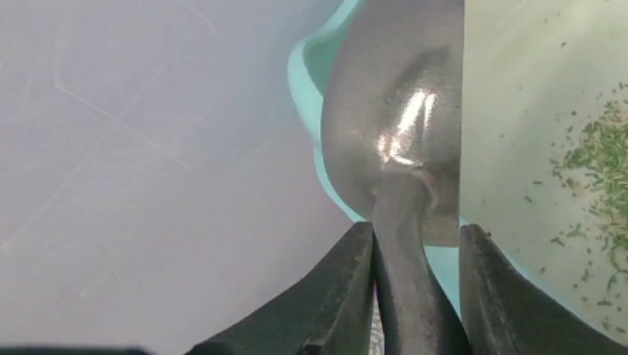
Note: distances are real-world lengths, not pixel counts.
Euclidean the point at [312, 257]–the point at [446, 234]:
0.393 metres.
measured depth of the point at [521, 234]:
0.437 metres.
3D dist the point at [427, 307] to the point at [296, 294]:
0.026 metres.
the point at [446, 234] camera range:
0.145 metres.
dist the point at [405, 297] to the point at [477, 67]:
0.406 metres.
